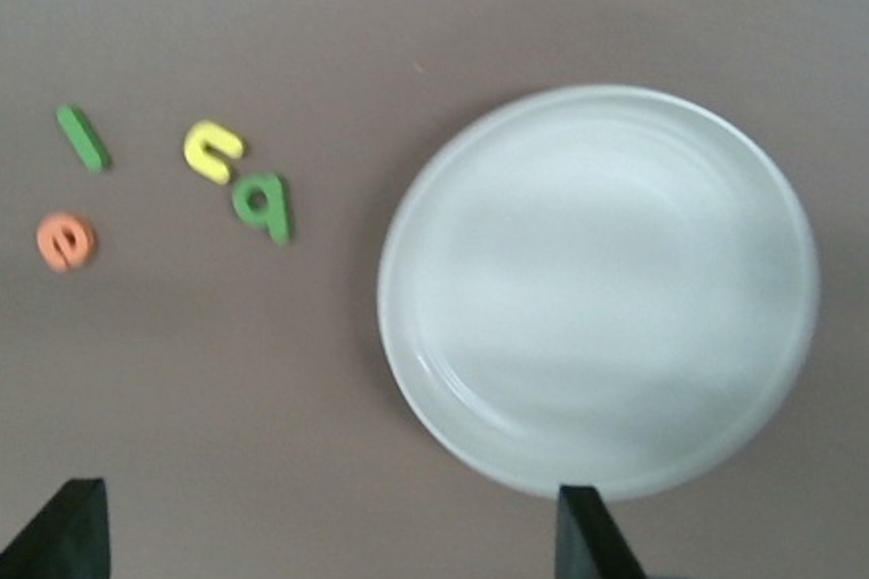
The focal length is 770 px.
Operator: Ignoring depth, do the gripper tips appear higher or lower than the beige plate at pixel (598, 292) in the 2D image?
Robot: lower
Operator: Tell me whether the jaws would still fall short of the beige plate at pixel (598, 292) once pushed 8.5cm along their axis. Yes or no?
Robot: yes
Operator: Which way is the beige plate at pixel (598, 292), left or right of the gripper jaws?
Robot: right
